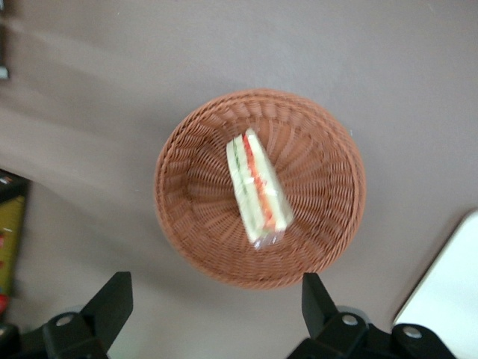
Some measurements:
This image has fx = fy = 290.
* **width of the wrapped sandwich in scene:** 5.6 centimetres
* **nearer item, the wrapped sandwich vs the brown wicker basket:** the wrapped sandwich
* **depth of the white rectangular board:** 49.5 centimetres
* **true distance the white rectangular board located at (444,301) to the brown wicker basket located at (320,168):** 33.1 centimetres
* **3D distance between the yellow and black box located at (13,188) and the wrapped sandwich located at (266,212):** 39.2 centimetres
